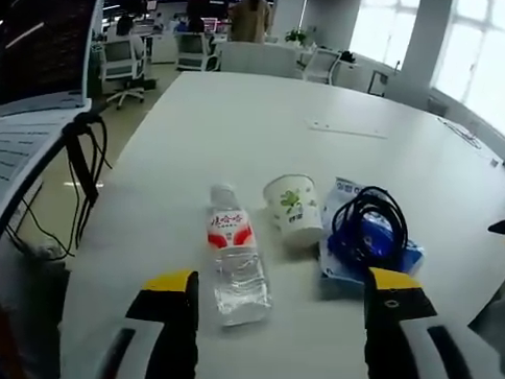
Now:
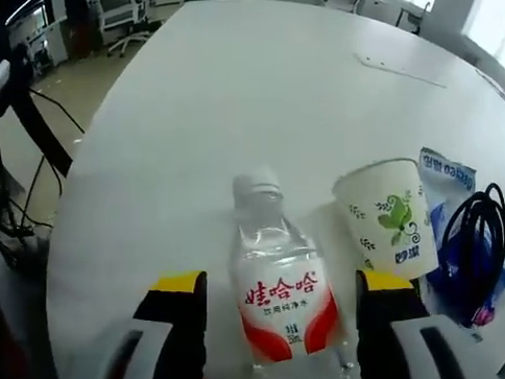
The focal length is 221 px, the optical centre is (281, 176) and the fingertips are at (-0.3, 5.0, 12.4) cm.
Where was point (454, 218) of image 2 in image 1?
[341, 209]
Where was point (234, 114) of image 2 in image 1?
[215, 158]
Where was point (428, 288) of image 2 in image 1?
[326, 253]
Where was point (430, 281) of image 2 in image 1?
[328, 249]
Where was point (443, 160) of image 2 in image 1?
[354, 185]
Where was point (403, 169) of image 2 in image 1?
[298, 180]
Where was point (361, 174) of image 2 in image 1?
[274, 183]
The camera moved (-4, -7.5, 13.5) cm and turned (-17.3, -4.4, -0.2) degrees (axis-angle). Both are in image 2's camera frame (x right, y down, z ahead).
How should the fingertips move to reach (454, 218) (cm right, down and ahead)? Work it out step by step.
Same point in image 1: (341, 209)
Lens distortion: too large to triangulate
Depth by eye ≈ 13.6 cm
Right of the camera ≈ 14.0 cm
Down from the camera ≈ 3.4 cm
From the fingertips = (right, down, depth) - fingertips = (14.0, 3.4, 13.6) - (-0.3, 5.0, 12.4) = (14.3, -1.6, 1.2) cm
If I closed now, would that point be between the fingertips? no
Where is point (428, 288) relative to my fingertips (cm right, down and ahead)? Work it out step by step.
Same point in image 1: (326, 253)
Lens distortion: too large to triangulate
Depth by eye ≈ 13.1 cm
Right of the camera ≈ 11.7 cm
Down from the camera ≈ 9.0 cm
From the fingertips = (right, down, depth) - fingertips = (11.7, 9.0, 13.1) - (-0.3, 5.0, 12.4) = (12.0, 4.0, 0.7) cm
If I closed now, would that point be between the fingertips? no
